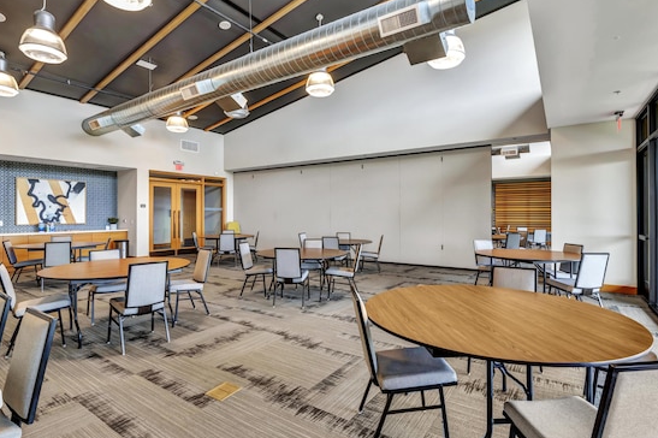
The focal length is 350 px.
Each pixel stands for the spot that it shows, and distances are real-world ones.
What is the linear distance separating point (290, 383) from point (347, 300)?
9.14ft

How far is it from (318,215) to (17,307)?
24.8ft

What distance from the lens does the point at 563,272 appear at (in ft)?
17.2

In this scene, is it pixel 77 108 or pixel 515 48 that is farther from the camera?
pixel 77 108

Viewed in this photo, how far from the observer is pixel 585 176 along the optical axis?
19.9ft

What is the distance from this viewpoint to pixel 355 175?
9.74 m

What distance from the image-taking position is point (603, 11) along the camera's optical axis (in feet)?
9.19

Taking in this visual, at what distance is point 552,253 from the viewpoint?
195 inches

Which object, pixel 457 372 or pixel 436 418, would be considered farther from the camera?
pixel 457 372

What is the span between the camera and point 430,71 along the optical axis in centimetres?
786

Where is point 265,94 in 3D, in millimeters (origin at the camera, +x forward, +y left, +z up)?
(9250, 1665, 3240)

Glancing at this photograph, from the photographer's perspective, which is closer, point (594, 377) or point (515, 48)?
point (594, 377)

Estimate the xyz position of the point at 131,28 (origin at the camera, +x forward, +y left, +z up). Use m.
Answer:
(5.90, 3.26, 3.15)

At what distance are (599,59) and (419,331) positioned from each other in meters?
3.73

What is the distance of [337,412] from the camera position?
2.39m

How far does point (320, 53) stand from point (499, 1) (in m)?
4.45

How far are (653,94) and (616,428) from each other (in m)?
5.36

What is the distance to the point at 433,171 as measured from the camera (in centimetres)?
853

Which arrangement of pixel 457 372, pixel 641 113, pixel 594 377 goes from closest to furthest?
pixel 594 377, pixel 457 372, pixel 641 113

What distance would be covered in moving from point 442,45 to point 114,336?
16.4 ft

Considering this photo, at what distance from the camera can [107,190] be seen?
33.3 ft

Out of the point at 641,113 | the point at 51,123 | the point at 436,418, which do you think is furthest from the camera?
the point at 51,123

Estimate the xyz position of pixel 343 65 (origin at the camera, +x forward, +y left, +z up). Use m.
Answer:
(8.22, -0.34, 3.54)
